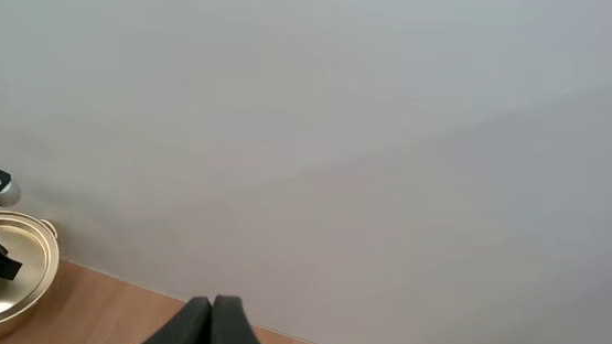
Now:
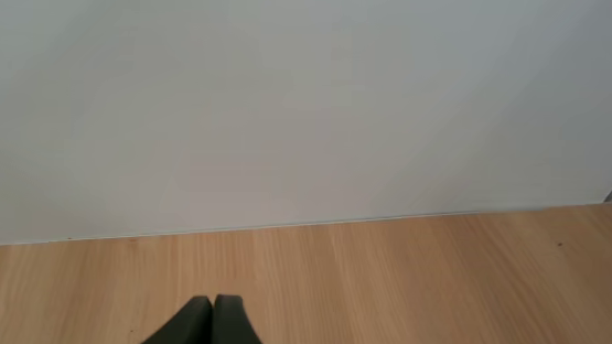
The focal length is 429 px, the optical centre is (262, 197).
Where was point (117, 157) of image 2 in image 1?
[227, 264]
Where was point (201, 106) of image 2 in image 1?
[294, 259]
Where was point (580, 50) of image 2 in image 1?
[556, 321]
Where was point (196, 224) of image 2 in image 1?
[256, 319]
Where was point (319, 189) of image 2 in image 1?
[350, 332]
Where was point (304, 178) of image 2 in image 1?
[343, 322]
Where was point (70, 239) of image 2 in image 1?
[167, 295]
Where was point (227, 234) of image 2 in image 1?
[274, 335]
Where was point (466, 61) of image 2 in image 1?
[476, 299]
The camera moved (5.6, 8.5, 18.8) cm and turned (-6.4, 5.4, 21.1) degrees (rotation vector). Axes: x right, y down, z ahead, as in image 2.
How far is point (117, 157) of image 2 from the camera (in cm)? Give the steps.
Match in image 1: (227, 264)
Lens distortion: small
With the camera's turn undone = (227, 264) rotated by (6.4, -5.4, -21.1) degrees = (205, 232)
Shift in x = 205 - 117 = 88 px
Pixels from centre = 205 - 262 = -57 px
Depth = (focal length · move right - pixels from centre · move ahead) / shift = (429 · 5.6 - (-57) · 18.8) / 88 = (2402.4 - (-1071.6)) / 88 = 3474 / 88 = 39.5 cm
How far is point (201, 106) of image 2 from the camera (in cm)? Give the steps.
Match in image 1: (294, 259)
Lens distortion: small
With the camera's turn undone = (294, 259) rotated by (6.4, -5.4, -21.1) degrees = (265, 203)
Shift in y = 203 - 106 = 97 px
Pixels from centre = 203 - 197 = 6 px
Depth = (focal length · move down - pixels from centre · move ahead) / shift = (429 · 8.5 - 6 · 18.8) / 97 = (3646.5 - 112.8) / 97 = 3533.7 / 97 = 36.4 cm
